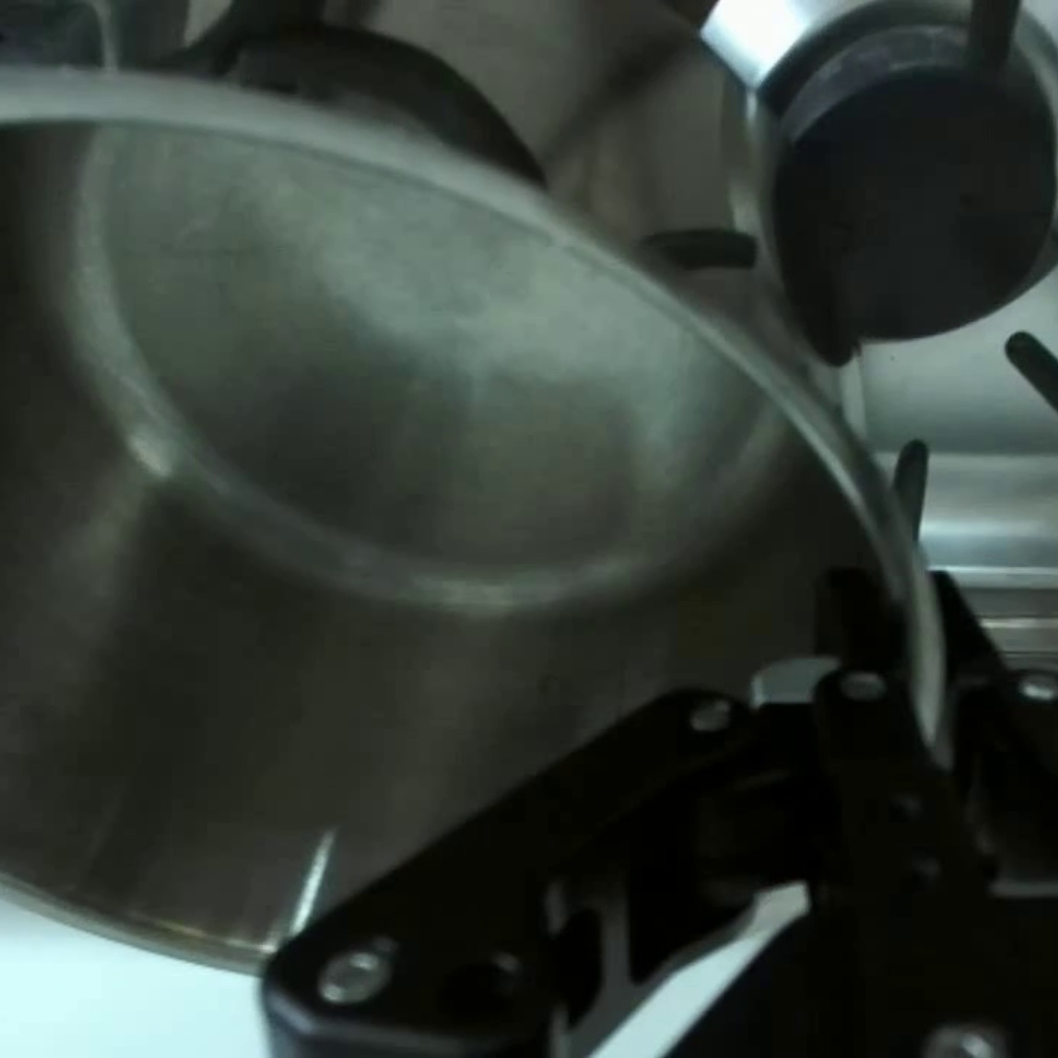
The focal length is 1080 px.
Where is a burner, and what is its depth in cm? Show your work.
Position in the image: (916, 171)
Edge pixels: (775, 219), (1054, 143)
Apparent span = √((1054 - 775)² + (219 - 143)²) = 289 px
Actual span ≈ 6.4 cm
Distance from the camera = focal length · actual span / apparent span = 1080 · 6.4 / 289 = 23.9 cm
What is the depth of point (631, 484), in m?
0.22
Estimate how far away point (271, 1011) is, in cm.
8.2
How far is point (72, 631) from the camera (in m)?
0.21
